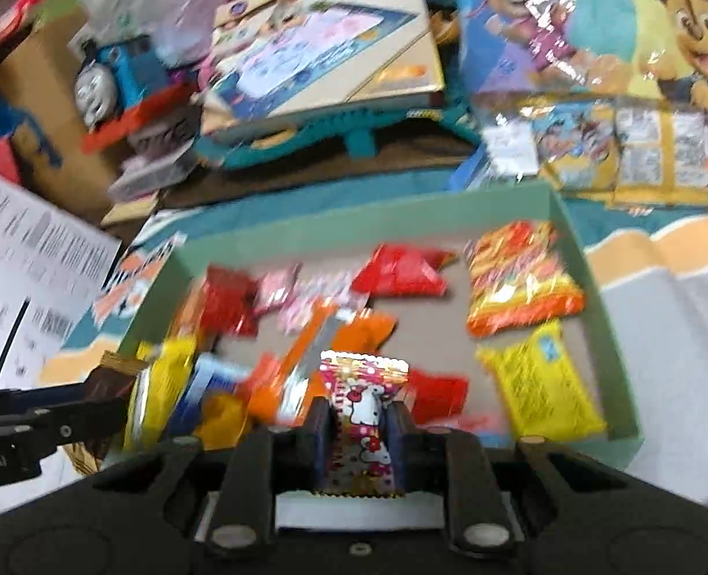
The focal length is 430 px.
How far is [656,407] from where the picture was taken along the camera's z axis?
0.22 meters

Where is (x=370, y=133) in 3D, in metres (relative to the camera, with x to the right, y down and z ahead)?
(0.021, -0.198, 0.526)

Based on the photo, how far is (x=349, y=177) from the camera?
1.758ft

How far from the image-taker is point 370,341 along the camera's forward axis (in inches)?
12.27

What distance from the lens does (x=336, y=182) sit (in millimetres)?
544

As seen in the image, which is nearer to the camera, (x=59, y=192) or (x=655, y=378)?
(x=655, y=378)

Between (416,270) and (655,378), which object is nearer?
(655,378)

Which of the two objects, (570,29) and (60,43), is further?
(60,43)

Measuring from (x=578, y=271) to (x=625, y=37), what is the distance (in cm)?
23.7

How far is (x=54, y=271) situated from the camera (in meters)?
0.61

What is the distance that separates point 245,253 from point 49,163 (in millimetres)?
605

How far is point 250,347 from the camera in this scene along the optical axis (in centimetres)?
37.0

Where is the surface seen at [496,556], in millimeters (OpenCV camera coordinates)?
(20, 37, 49)

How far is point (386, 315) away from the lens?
13.81 inches

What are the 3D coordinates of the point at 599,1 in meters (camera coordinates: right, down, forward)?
(0.228, -0.272, 0.286)

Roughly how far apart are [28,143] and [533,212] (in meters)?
0.89

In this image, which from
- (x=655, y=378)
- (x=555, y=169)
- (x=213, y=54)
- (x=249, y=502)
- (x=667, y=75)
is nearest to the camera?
(x=249, y=502)

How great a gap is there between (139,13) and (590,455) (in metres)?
0.79

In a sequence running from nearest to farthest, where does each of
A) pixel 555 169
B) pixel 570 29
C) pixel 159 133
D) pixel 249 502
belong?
pixel 249 502 < pixel 570 29 < pixel 555 169 < pixel 159 133

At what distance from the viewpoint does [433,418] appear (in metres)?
0.26

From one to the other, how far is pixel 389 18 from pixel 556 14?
0.22m

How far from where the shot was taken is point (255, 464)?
0.08 metres

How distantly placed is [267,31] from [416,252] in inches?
16.09
